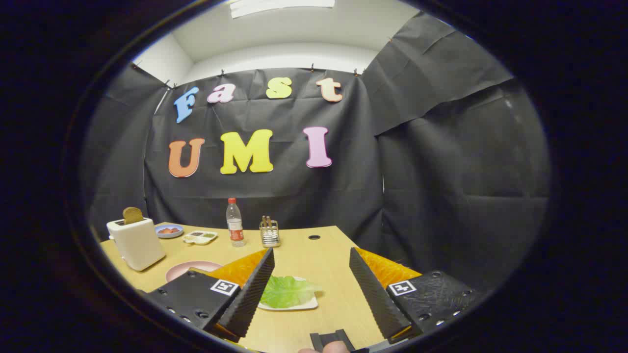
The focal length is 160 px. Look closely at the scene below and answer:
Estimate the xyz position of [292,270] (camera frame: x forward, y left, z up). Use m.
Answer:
(0.384, 0.076, -0.307)

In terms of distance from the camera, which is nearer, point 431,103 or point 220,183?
point 431,103

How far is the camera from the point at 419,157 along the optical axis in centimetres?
64.9

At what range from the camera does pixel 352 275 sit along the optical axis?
0.336 m

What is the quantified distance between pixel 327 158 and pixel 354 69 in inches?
42.45

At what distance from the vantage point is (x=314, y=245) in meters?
0.583

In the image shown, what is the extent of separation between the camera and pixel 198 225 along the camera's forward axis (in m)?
0.798

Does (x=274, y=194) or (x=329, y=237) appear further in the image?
(x=274, y=194)

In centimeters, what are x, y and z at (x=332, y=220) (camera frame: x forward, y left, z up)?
(102.7, -9.6, -31.9)

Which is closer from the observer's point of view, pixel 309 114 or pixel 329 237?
pixel 329 237

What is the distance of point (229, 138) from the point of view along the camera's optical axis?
91.2 cm

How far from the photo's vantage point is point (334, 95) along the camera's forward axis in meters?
1.053

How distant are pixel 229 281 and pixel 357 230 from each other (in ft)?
3.459

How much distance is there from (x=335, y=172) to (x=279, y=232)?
0.561 meters

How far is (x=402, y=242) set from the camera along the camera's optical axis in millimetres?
768

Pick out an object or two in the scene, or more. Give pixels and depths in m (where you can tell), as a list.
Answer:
- white toaster (138, 242)
- brown bread slice (132, 214)
- pale wooden tabletop (324, 260): 0.445 m
- green lettuce leaf (284, 291): 0.228 m
- pink plate (183, 269)
- white square tray (309, 305)

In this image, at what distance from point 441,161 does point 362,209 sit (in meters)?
0.639

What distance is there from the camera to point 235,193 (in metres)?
0.904
